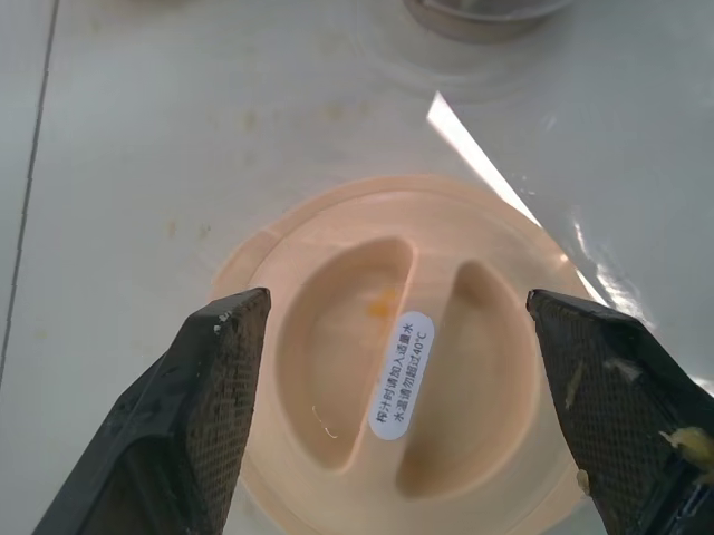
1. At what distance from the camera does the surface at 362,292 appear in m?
0.148
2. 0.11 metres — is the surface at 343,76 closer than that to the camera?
No.
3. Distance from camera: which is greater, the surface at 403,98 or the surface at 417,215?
surface at 403,98
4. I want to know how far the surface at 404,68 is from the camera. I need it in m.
0.184
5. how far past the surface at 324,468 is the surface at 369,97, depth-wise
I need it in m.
0.056
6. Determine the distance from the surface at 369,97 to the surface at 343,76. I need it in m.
0.015
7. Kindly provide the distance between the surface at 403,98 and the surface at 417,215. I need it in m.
0.061
